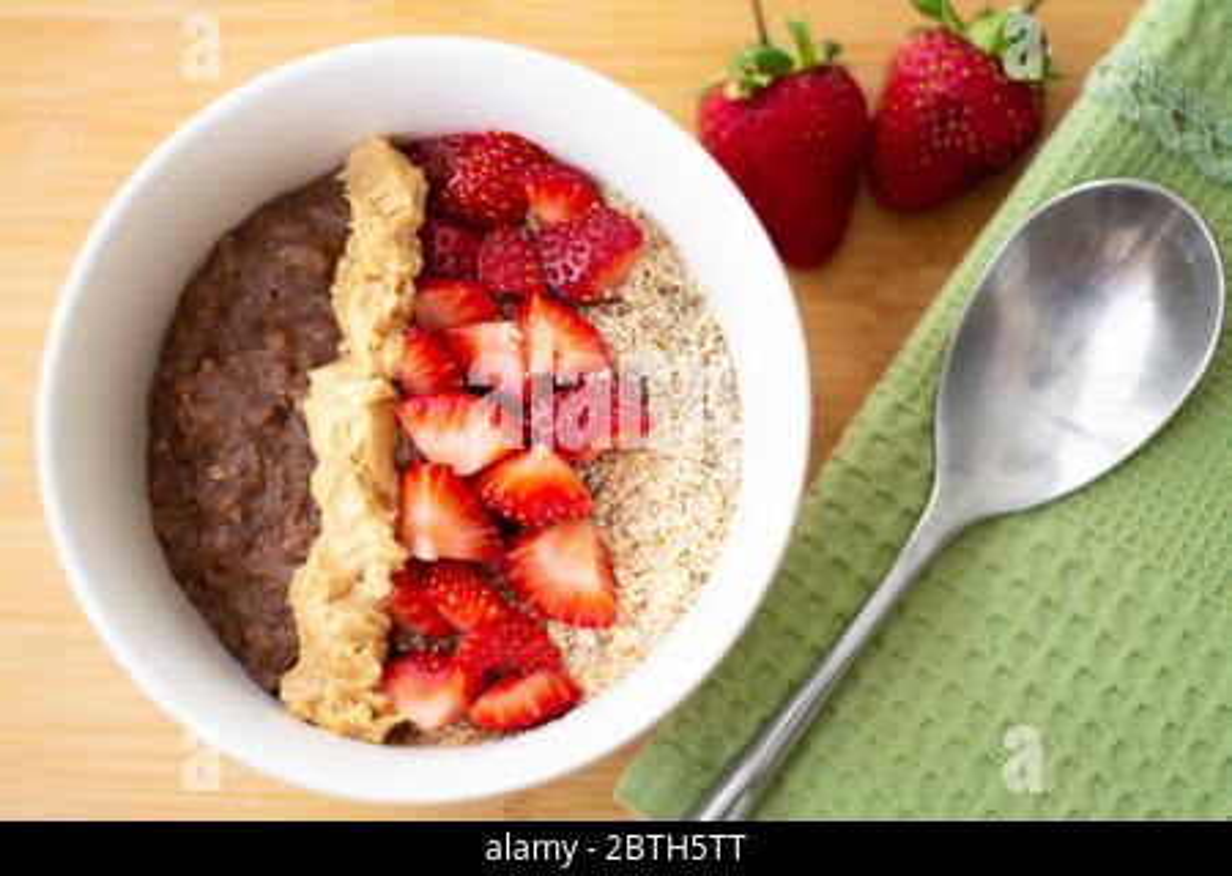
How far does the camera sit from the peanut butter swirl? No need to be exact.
48cm

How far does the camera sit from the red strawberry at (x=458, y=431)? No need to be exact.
48cm

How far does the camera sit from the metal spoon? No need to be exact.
50cm

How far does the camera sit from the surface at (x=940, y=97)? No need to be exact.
50cm

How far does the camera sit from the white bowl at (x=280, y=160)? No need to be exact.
49cm

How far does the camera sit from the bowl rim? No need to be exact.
47cm

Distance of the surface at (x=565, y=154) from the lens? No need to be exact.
50cm

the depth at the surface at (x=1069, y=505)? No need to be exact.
50cm

